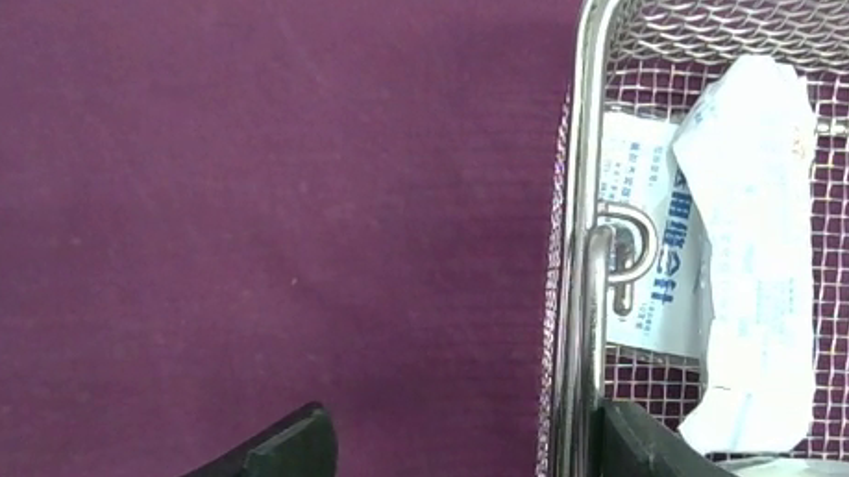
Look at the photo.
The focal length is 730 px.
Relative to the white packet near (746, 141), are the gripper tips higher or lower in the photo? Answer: The gripper tips are lower in the photo.
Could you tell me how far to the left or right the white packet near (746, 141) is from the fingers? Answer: Probably 74 mm to the right.
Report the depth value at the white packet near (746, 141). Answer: It's about 195 mm away.
